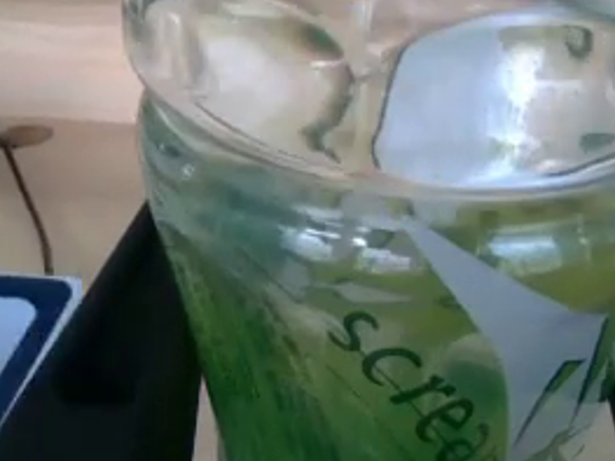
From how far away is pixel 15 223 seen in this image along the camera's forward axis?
50.2 cm

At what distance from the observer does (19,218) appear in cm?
50.8

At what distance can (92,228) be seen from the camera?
494mm

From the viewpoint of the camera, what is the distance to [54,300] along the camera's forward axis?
31.4 centimetres

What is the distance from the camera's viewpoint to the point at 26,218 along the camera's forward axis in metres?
0.508

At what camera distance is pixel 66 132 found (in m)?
0.632

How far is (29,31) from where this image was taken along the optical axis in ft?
2.025

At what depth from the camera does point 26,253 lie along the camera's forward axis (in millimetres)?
470
